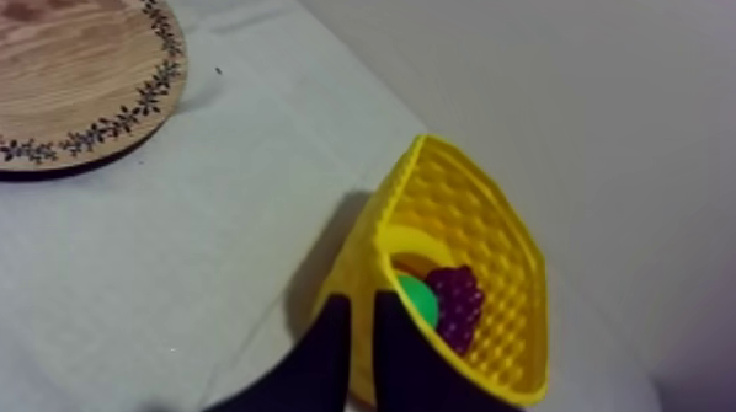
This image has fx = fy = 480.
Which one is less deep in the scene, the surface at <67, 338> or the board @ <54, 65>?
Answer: It looks like the surface at <67, 338> is nearer.
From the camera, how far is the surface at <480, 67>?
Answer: 59.5 centimeters.
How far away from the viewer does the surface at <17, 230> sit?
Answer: Close to 22.0 centimeters.
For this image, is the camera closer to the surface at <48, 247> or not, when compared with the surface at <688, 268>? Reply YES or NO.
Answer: YES
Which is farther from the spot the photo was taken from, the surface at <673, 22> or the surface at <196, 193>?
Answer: The surface at <673, 22> is deeper.
